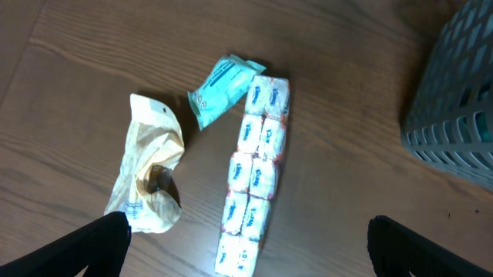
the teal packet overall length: 11.3cm.
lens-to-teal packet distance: 37.1cm.
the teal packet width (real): 5.5cm.
